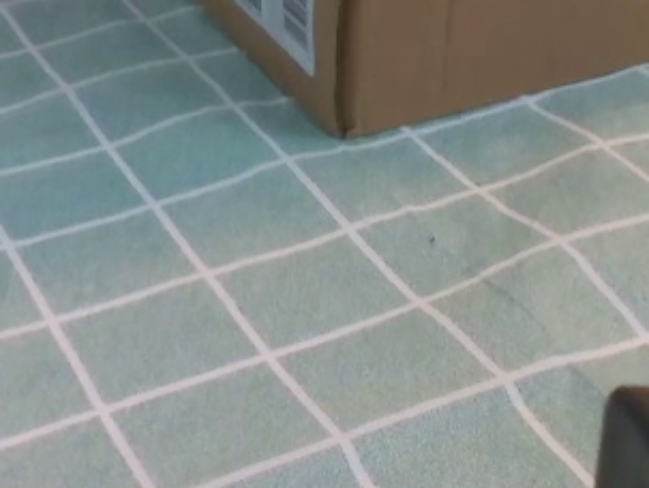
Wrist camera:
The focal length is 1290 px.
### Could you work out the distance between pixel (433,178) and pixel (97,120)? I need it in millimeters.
116

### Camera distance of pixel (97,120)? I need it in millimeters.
434

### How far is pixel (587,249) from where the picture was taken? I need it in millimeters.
384

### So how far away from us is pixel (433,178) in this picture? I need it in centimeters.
41.1

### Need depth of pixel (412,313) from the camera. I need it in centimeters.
35.9

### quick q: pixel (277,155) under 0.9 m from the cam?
yes

